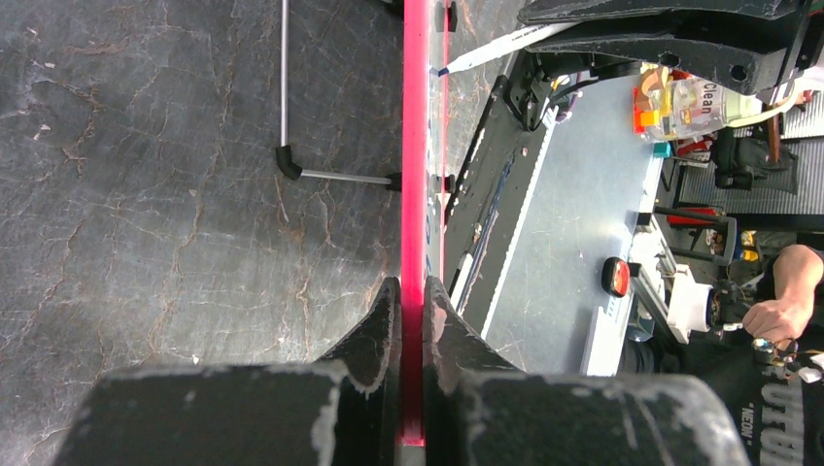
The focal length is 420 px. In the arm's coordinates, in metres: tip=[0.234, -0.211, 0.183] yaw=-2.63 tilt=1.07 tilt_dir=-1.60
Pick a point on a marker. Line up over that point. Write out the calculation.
Marker: at (531, 34)
Going straight down, the gripper lands at: (232, 257)
Gap right in the image ≈ 0.109 m
Gap up in the image ≈ 0.127 m
Image right, in the arm's axes = (cos(yaw), sin(yaw)) = (cos(-2.63), sin(-2.63)) = (-0.872, -0.490)
Image up, in the arm's axes = (-sin(yaw), cos(yaw)) = (0.490, -0.872)
Move = gap right × image right + gap up × image up = 0.109 × (-0.872, -0.490) + 0.127 × (0.490, -0.872) = (-0.033, -0.164) m
New position = tip + move = (0.234, -0.211) + (-0.033, -0.164) = (0.201, -0.375) m
Length of the move = √((-0.033)² + (-0.164)²) = 0.167 m
Lined up before moving (within 0.02 m)? 0.167 ≥ 0.02, so no
